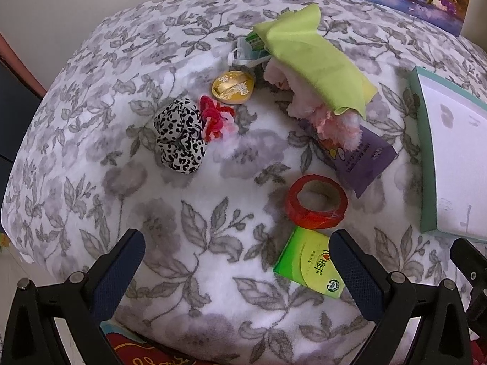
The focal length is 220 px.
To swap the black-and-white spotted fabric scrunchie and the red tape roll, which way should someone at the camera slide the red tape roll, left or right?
left
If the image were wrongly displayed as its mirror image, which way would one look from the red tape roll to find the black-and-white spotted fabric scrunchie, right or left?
right
